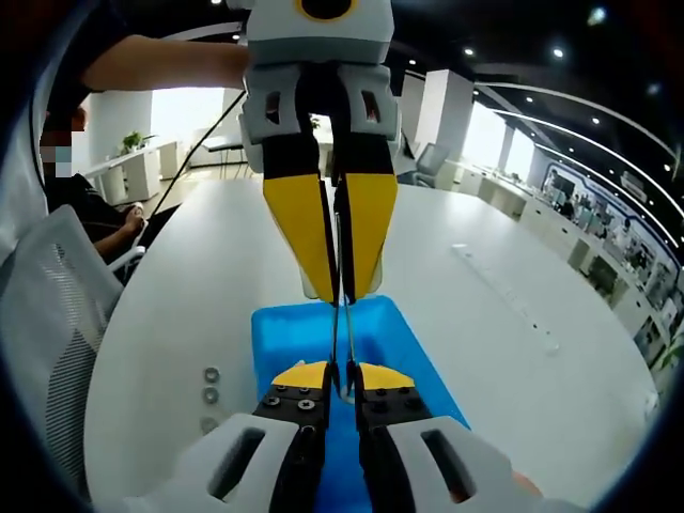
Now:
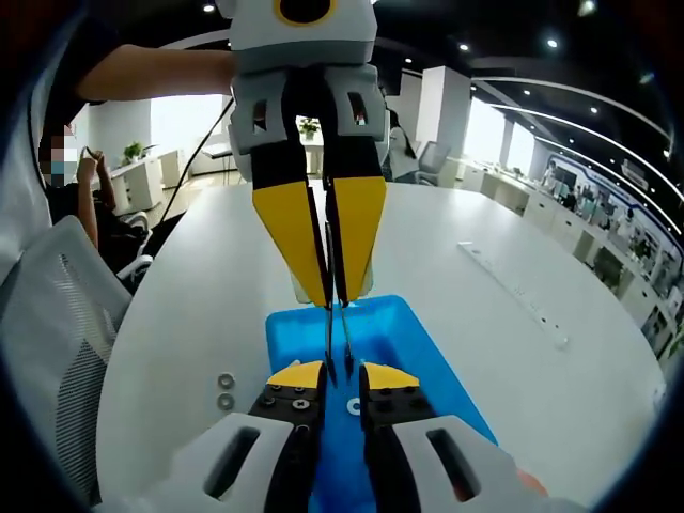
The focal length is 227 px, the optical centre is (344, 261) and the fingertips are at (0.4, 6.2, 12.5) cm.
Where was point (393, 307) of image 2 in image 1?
[382, 308]
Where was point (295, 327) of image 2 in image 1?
[282, 324]
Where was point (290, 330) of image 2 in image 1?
[276, 327]
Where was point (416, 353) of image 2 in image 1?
[402, 355]
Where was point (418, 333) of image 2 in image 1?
[405, 335]
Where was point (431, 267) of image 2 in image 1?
[424, 269]
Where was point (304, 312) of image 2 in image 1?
[291, 309]
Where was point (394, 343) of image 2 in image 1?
[382, 344]
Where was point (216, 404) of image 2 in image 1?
[201, 397]
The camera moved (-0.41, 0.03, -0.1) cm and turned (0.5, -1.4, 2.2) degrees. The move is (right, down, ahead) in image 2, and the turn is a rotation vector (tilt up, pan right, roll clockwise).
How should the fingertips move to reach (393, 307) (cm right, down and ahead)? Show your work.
Match in image 1: (382, 308)
Lens distortion: small
Without the rotation = (382, 308) rotated by (-0.5, 1.4, -2.2) degrees = (390, 309)
Parallax in x = 390 - 393 = -3 px, too small to triangulate
Depth by eye ≈ 20.0 cm
Right of the camera ≈ 4.5 cm
Down from the camera ≈ 4.2 cm
Offset = (right, down, depth) - fingertips = (4.5, 4.2, 20.0) - (0.4, 6.2, 12.5) = (4.1, -2.0, 7.5) cm
If I closed now, would that point be between the fingertips? no
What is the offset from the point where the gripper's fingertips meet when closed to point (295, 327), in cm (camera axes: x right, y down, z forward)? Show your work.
Match in image 1: (282, 324)
Lens distortion: small
Without the rotation = (282, 324) rotated by (-0.5, 1.4, -2.2) degrees = (290, 328)
Parallax in x = 290 - 295 = -5 px, too small to triangulate
Depth by eye ≈ 17.5 cm
Right of the camera ≈ -3.9 cm
Down from the camera ≈ 5.3 cm
Offset = (right, down, depth) - fingertips = (-3.9, 5.3, 17.5) - (0.4, 6.2, 12.5) = (-4.3, -0.9, 5.0) cm
If I closed now, would that point be between the fingertips? no
